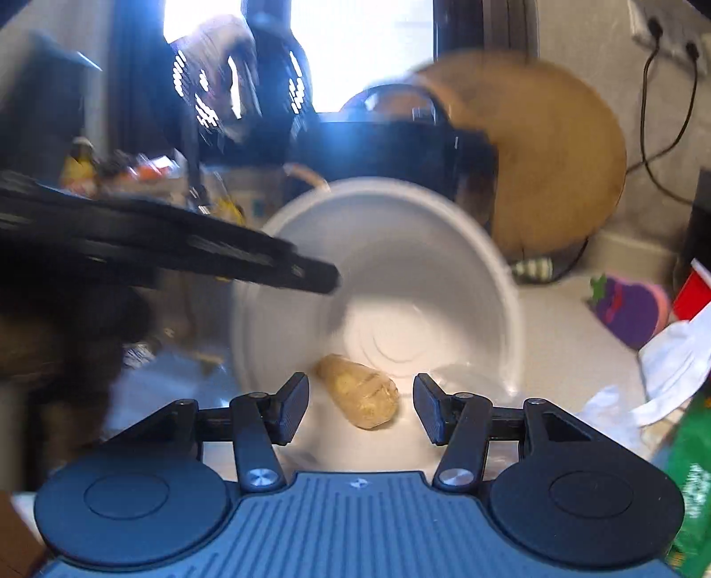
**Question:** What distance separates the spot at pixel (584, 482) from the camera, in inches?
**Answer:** It's 1.8 in away.

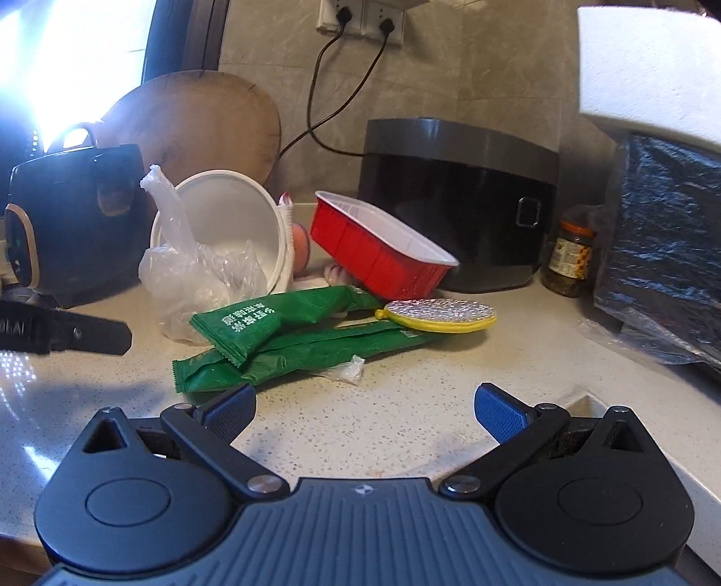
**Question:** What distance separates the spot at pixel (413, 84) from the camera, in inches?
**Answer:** It's 25.5 in away.

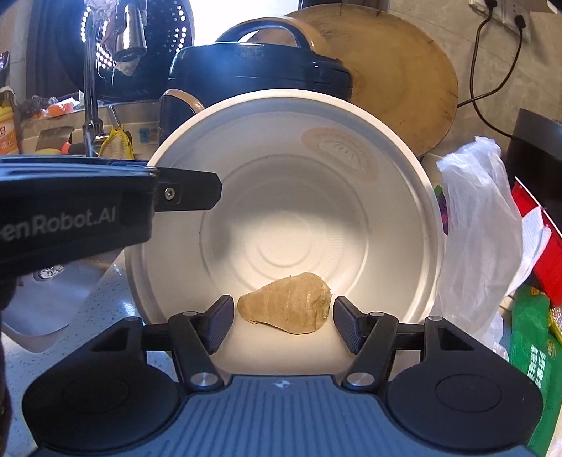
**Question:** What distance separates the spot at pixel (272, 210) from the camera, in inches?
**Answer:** It's 5.6 in away.

